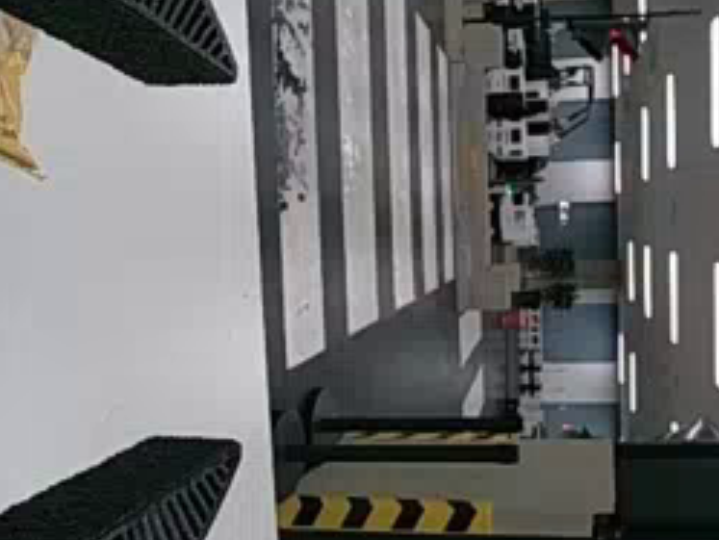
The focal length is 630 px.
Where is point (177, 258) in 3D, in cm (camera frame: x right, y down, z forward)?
(-13.5, -0.9, 50.7)

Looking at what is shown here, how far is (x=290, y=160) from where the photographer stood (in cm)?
257.7

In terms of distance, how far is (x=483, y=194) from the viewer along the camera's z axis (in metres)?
7.442

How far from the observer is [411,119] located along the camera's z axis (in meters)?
4.679

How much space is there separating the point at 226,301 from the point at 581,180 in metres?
12.535

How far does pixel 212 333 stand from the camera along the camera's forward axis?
21.75 inches

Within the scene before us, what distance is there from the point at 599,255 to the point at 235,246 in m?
12.449

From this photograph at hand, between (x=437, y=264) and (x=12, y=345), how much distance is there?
521.6cm

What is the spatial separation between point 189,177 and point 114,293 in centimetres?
12.5

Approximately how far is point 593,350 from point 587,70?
222.18 inches

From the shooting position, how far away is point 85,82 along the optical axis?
0.418 m

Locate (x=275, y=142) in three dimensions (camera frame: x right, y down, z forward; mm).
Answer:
(-307, -485, 2463)

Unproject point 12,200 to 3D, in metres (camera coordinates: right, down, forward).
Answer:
(-0.181, -0.037, 0.367)

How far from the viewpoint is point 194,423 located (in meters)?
0.526

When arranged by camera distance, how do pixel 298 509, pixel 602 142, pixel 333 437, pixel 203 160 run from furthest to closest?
1. pixel 602 142
2. pixel 333 437
3. pixel 298 509
4. pixel 203 160

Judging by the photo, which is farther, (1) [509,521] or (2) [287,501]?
(2) [287,501]

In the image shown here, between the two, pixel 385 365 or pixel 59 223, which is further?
pixel 385 365

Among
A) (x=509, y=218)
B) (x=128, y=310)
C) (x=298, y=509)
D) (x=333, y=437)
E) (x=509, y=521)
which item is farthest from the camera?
(x=509, y=218)

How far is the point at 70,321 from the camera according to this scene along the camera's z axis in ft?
1.330

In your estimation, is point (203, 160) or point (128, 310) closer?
point (128, 310)

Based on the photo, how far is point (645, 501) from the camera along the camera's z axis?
1.375 meters

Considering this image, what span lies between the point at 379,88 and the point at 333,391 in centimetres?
187.3

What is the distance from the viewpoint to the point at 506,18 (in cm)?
780.3
